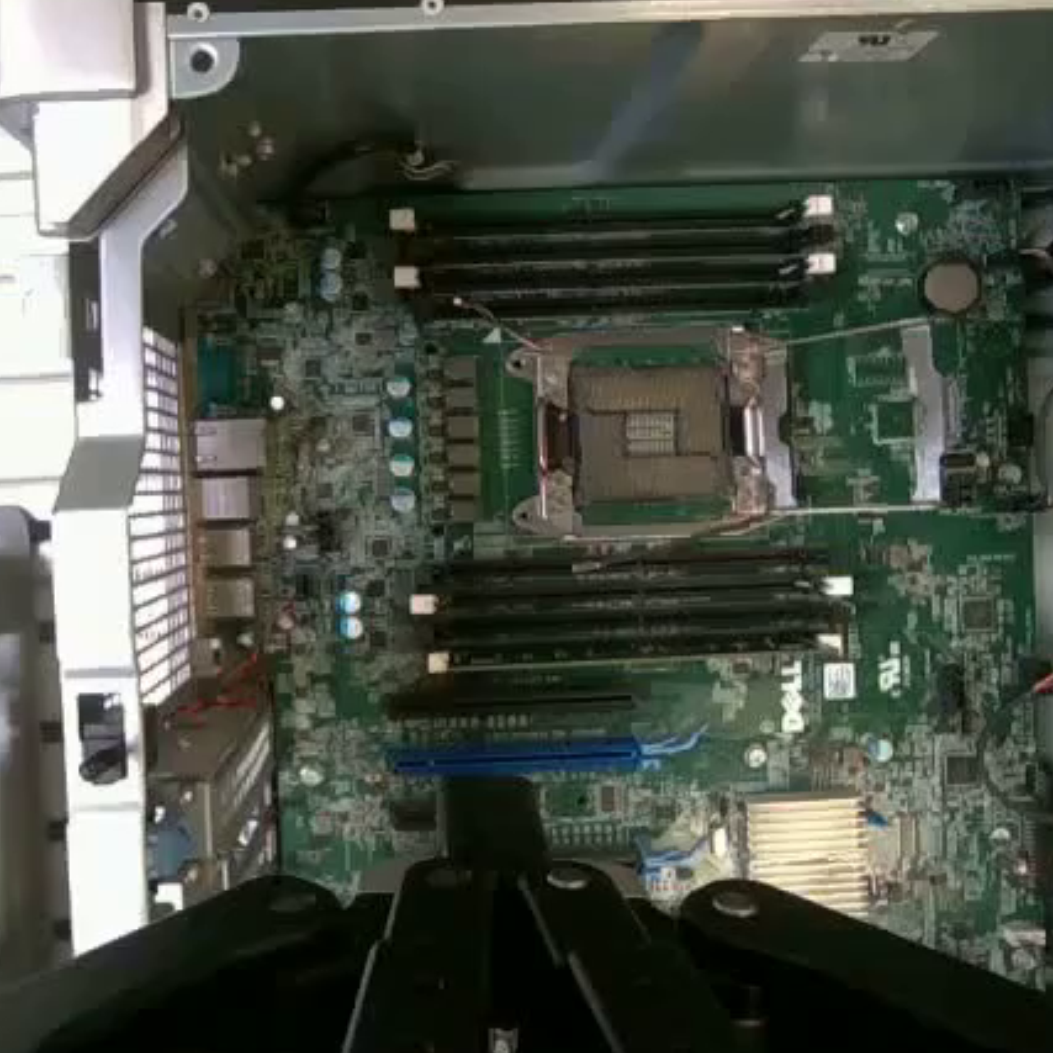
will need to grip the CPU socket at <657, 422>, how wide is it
about 86 millimetres
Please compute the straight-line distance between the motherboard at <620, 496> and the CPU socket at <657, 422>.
about 30 millimetres
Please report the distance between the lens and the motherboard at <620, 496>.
about 353 millimetres
